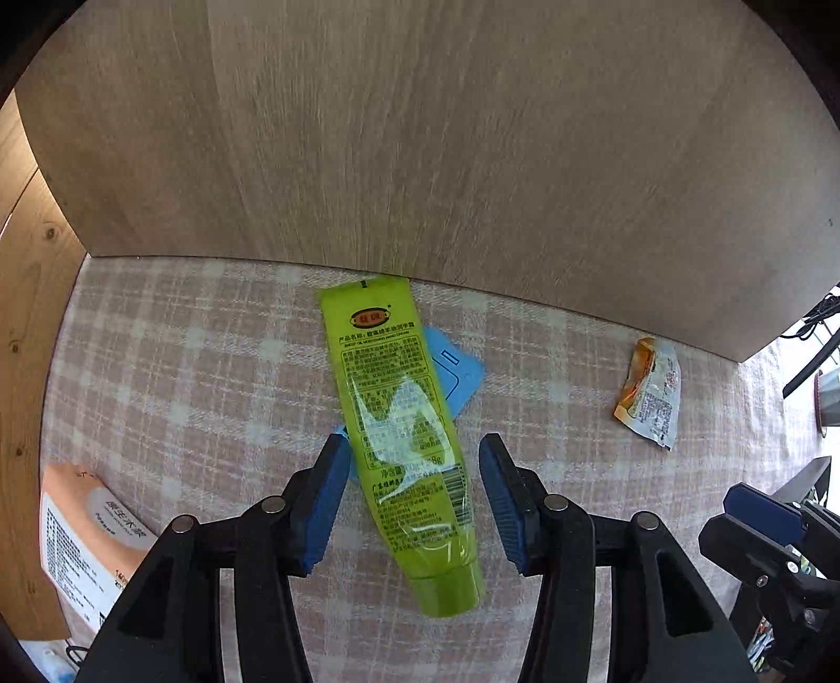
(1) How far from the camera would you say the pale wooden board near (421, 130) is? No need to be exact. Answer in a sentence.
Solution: That's 77 millimeters.
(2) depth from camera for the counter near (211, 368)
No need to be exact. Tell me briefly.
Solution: Depth: 120 millimeters.
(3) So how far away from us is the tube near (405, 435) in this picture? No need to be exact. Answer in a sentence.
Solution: The tube near (405, 435) sits about 112 millimeters away.
